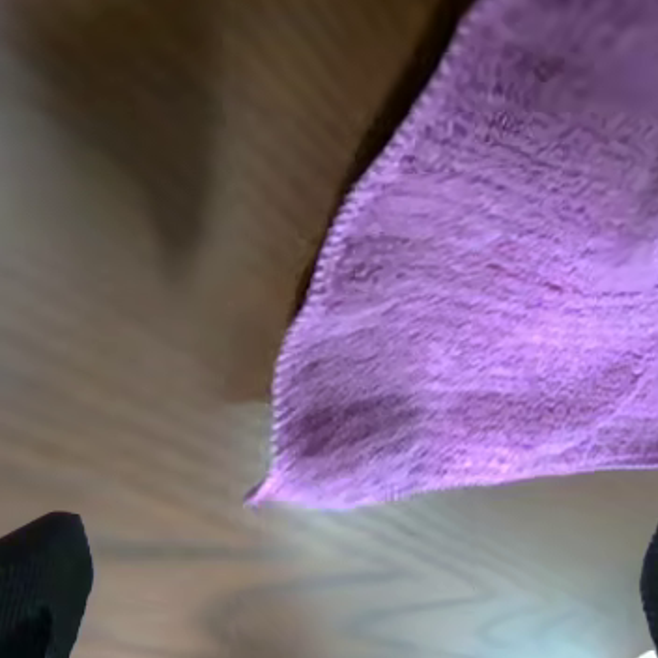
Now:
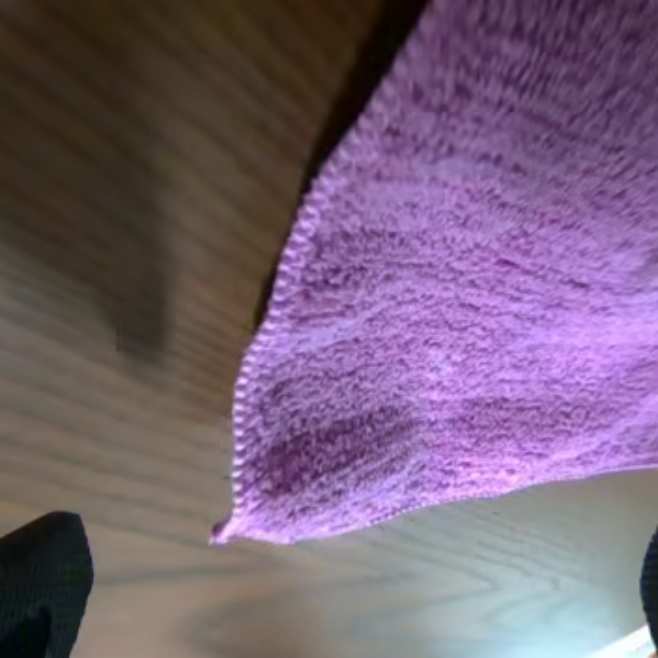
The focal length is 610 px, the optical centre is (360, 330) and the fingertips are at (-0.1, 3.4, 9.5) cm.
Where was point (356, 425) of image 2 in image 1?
[371, 405]
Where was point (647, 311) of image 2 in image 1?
[614, 314]
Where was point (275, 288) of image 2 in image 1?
[313, 279]
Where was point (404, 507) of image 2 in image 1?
[409, 488]
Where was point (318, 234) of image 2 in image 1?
[349, 236]
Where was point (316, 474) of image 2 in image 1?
[338, 443]
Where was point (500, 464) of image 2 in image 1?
[491, 453]
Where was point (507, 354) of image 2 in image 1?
[497, 351]
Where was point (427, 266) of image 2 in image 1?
[431, 267]
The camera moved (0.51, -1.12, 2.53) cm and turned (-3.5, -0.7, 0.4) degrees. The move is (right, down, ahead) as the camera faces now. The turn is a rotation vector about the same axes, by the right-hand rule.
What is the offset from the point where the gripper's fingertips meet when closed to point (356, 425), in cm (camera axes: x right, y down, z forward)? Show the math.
Same point in image 1: (371, 405)
Lens distortion: small
With the camera's turn undone = (371, 405) rotated by (3.5, 0.7, -0.4) degrees = (379, 367)
Shift in y = 367 − 425 = -58 px
Pixels from centre = 367 − 330 = 37 px
Depth = (focal length × move down − pixels from centre × move ahead) ÷ shift = (610 × (-1.12) − 37 × 2.53) ÷ (-58) = (-683.2 − 93.61) ÷ (-58) = -776.81 ÷ (-58) = 13.4 cm
Right of the camera = (x − centre x) × depth ÷ focal length = (356 − 360) × 13.4 ÷ 610 = -0.1 cm
Down from the camera = (y − centre y) × depth ÷ focal length = (425 − 330) × 13.4 ÷ 610 = 2.1 cm
Offset = (right, down, depth) − fingertips = (-0.1, 2.1, 13.4) − (-0.1, 3.4, 9.5) = (0.0, -1.3, 3.9) cm
Would closing now pinch that exact spot? no
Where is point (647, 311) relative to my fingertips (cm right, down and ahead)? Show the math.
Same point in image 1: (614, 314)
Lens distortion: small
With the camera's turn undone = (614, 314) rotated by (3.5, 0.7, -0.4) degrees = (623, 275)
Shift in y = 275 − 311 = -36 px
Pixels from centre = 275 − 330 = -55 px
Depth = (focal length × move down − pixels from centre × move ahead) ÷ shift = (610 × (-1.12) − (-55) × 2.53) ÷ (-36) = (-683.2 − (-139.15)) ÷ (-36) = -544.05 ÷ (-36) = 15.1 cm
Right of the camera = (x − centre x) × depth ÷ focal length = (647 − 360) × 15.1 ÷ 610 = 7.1 cm
Down from the camera = (y − centre y) × depth ÷ focal length = (311 − 330) × 15.1 ÷ 610 = -0.5 cm
Offset = (right, down, depth) − fingertips = (7.1, -0.5, 15.1) − (-0.1, 3.4, 9.5) = (7.2, -3.9, 5.6) cm
Would closing now pinch that exact spot? no
